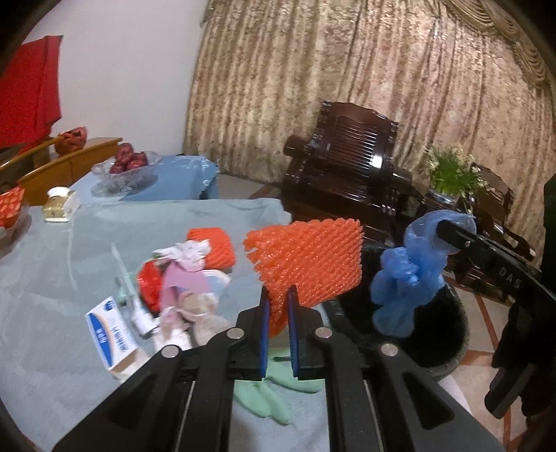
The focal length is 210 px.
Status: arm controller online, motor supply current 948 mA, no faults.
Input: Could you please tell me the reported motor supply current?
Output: 948 mA
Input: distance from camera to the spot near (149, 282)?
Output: From where the picture was taken, the spot near (149, 282) is about 8.5 inches away.
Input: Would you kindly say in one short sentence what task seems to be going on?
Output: Grippers seem to be sorting or clearing soft items from the table into a container.
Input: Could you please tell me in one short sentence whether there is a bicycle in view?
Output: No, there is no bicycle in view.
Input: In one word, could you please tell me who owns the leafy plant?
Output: Unknown
